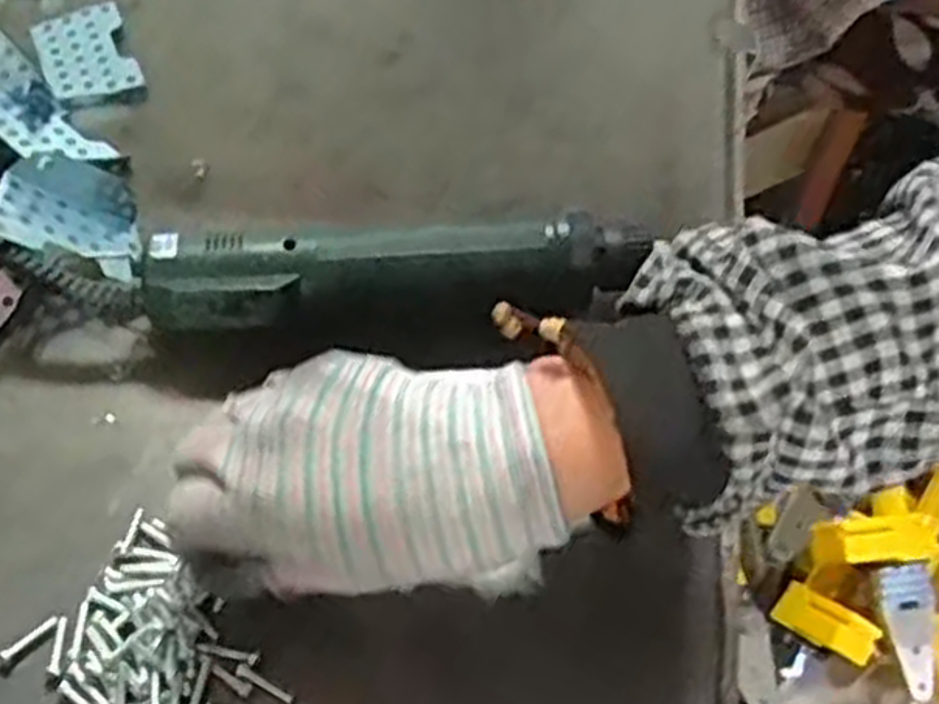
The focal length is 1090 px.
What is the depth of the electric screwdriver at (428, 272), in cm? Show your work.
Opposite edges: (140, 282), (647, 256)
Actual size parallel to the image plane ≈ 21.1 cm
Size in pixels = √((647 - 140)² + (282 - 256)²) = 508 px
Depth = focal length × actual size / size in pixels = 1090 × 21.1 / 508 = 45.3 cm
